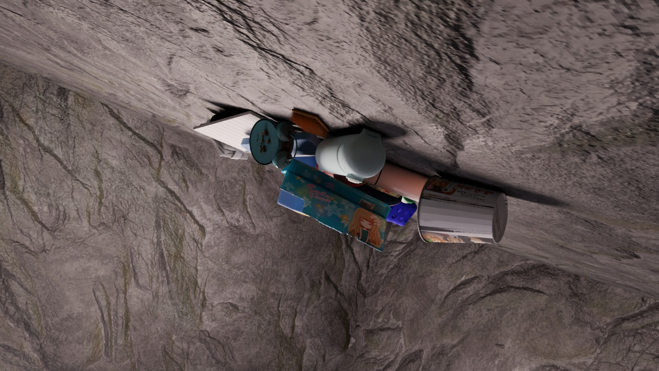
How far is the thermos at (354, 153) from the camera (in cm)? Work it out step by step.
Opposite edges: (315, 156), (385, 156)
Physical span across the line of sight ~ 11.2 cm
Span in pixels = 385 - 315 = 70 px
Focal length ~ 470 px
Depth = focal length * physical span / span in pixels = 470 * 11.2 / 70 = 75.2 cm
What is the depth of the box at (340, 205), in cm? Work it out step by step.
Opposite edges: (282, 180), (386, 228)
Physical span across the line of sight ~ 22.5 cm
Span in pixels = sqrt((386 - 282)**2 + (228 - 180)**2) = 115 px
Depth = focal length * physical span / span in pixels = 470 * 22.5 / 115 = 92.0 cm
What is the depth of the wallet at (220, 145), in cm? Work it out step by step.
Opposite edges: (205, 123), (245, 160)
Physical span across the line of sight ~ 13.5 cm
Span in pixels = sqrt((245 - 205)**2 + (160 - 123)**2) = 54 px
Depth = focal length * physical span / span in pixels = 470 * 13.5 / 54 = 117.5 cm
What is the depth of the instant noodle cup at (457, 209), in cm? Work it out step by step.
Opposite edges: (417, 210), (508, 210)
Physical span across the line of sight ~ 15.7 cm
Span in pixels = 508 - 417 = 91 px
Depth = focal length * physical span / span in pixels = 470 * 15.7 / 91 = 81.1 cm
